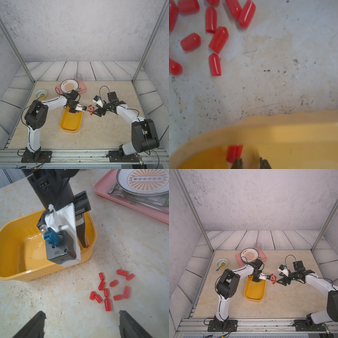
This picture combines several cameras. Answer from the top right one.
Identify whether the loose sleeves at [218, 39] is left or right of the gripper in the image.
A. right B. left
B
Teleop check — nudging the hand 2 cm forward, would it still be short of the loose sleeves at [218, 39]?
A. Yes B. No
A
